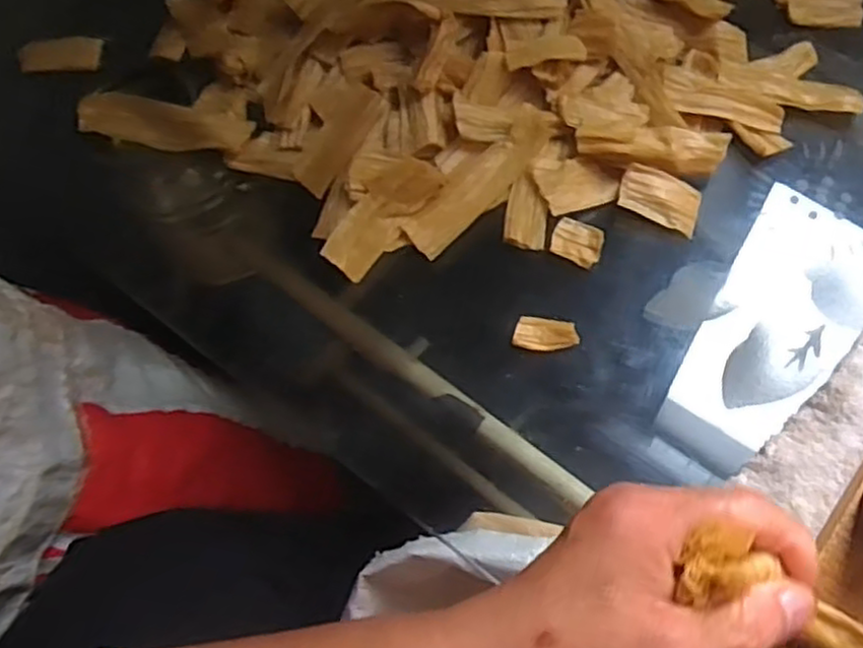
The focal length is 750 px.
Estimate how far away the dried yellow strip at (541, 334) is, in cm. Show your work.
Edge pixels: (512, 333), (580, 340)
True size ≈ 3.2 cm
Size in pixels = √((580 - 512)² + (340 - 333)²) = 68 px
Distance from the camera = focal length · true size / size in pixels = 750 · 3.2 / 68 = 35.3 cm
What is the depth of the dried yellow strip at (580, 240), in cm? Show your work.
Edge pixels: (550, 234), (601, 251)
True size ≈ 2.7 cm
Size in pixels = √((601 - 550)² + (251 - 234)²) = 54 px
Distance from the camera = focal length · true size / size in pixels = 750 · 2.7 / 54 = 37.5 cm
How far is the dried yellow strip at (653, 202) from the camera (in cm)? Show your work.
Edge pixels: (621, 179), (698, 216)
True size ≈ 4.4 cm
Size in pixels = √((698 - 621)² + (216 - 179)²) = 85 px
Distance from the camera = focal length · true size / size in pixels = 750 · 4.4 / 85 = 38.8 cm
